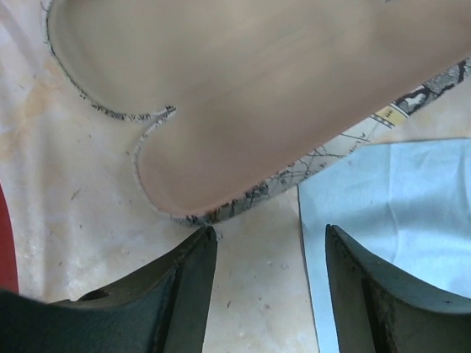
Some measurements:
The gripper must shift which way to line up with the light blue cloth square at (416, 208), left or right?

right

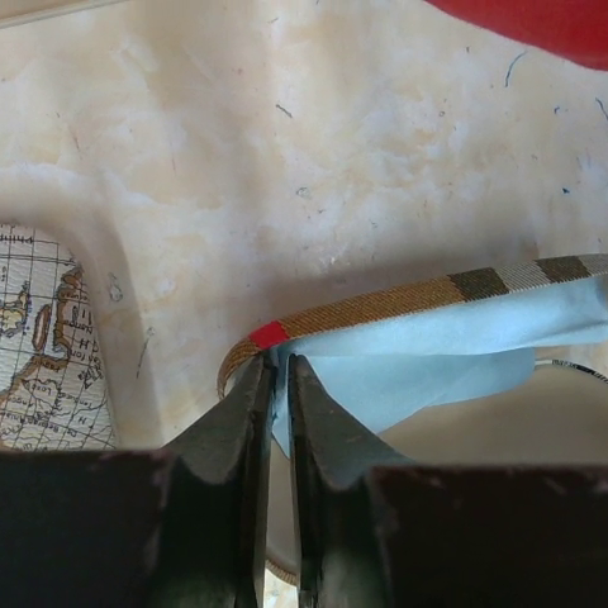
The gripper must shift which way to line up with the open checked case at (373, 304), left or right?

right

